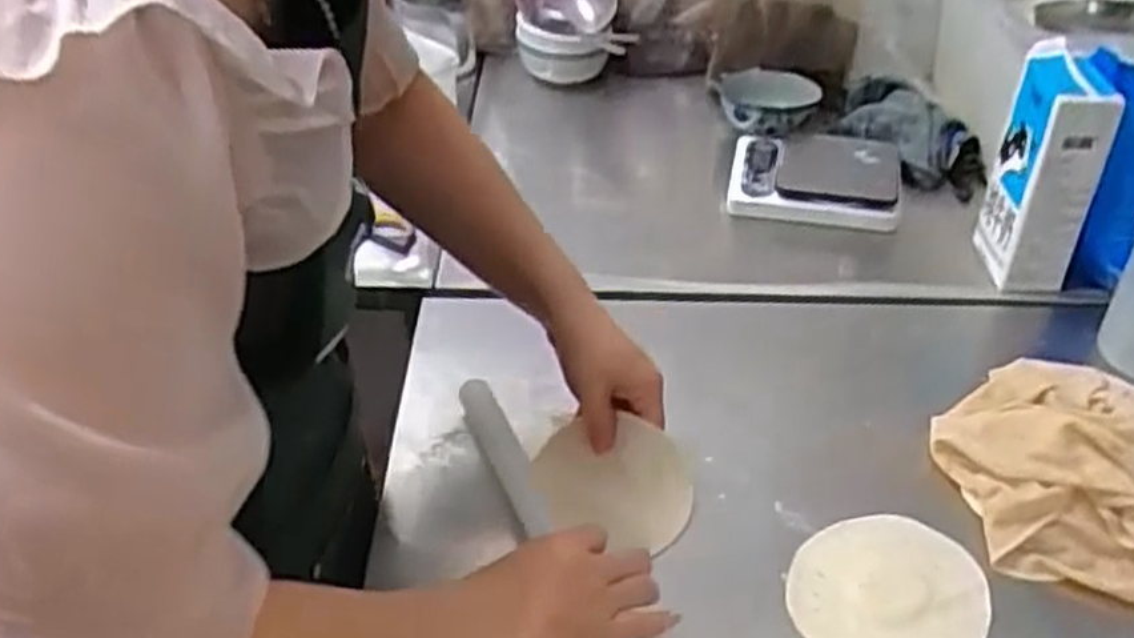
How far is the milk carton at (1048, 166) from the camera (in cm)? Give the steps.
Edges: (1082, 59), (1005, 293)
Real size ≈ 22.3 cm
Size in pixels = sqrt((1082 - 1005)^2 + (293 - 59)^2) = 246 px
Focal length ≈ 1040 px
Depth = focal length * real size / size in pixels = 1040 * 22.3 / 246 = 94.3 cm
